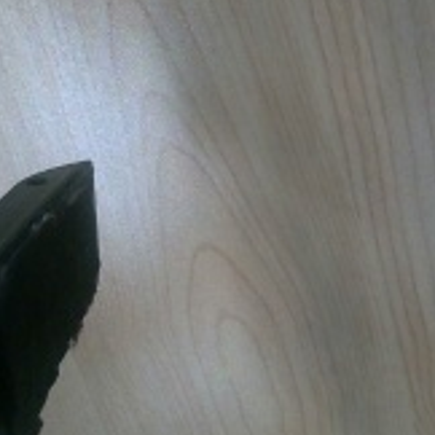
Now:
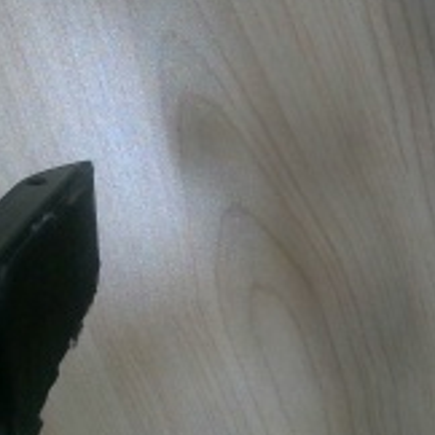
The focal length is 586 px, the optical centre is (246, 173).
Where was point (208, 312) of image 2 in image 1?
[179, 335]
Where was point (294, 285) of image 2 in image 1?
[256, 313]
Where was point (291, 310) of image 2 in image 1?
[253, 334]
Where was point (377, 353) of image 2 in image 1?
[328, 372]
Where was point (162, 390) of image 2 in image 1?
[136, 403]
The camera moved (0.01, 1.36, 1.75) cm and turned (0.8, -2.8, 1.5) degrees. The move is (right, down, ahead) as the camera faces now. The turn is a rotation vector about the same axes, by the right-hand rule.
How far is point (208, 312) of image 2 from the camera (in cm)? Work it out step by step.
In image 1: (179, 335)
Lens distortion: small
Corrected for the turn = (179, 335) rotated by (-0.8, 2.8, -1.5) degrees = (212, 344)
Parallax in y = 344 - 312 = 32 px
Pixels from centre = 344 - 173 = 171 px
Depth = (focal length * move down - pixels from centre * move ahead) / parallax = (586 * 1.36 - 171 * 1.75) / 32 = (796.96 - 299.25) / 32 = 497.71 / 32 = 15.6 cm
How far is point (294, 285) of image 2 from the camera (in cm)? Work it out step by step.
In image 1: (256, 313)
Lens distortion: small
Corrected for the turn = (256, 313) rotated by (-0.8, 2.8, -1.5) degrees = (289, 321)
Parallax in y = 321 - 285 = 36 px
Pixels from centre = 321 - 173 = 148 px
Depth = (focal length * move down - pixels from centre * move ahead) / parallax = (586 * 1.36 - 148 * 1.75) / 36 = (796.96 - 259) / 36 = 537.96 / 36 = 14.9 cm
